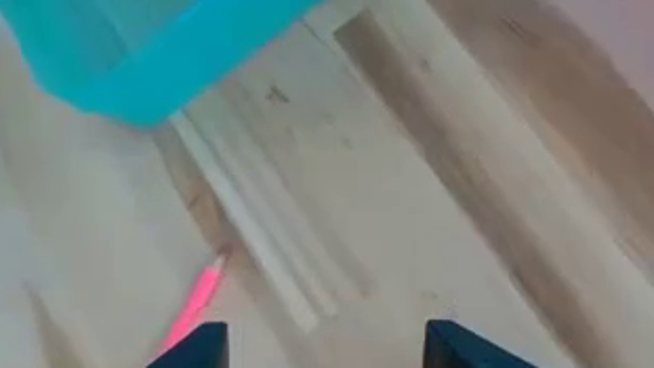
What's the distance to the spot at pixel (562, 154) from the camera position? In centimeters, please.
30.2 centimeters

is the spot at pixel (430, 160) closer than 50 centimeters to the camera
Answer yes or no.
yes

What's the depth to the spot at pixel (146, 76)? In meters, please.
0.291 meters

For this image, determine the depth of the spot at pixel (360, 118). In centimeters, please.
32.1 centimeters

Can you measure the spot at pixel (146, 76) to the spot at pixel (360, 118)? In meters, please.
0.099 meters

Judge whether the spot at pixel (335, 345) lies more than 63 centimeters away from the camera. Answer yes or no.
no

